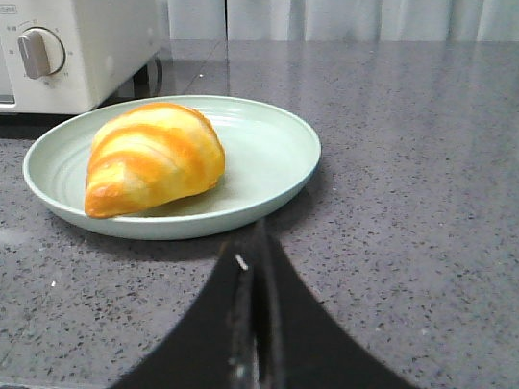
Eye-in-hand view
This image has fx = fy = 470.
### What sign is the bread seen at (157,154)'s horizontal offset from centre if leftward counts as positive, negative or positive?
positive

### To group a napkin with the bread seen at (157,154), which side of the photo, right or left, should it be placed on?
left

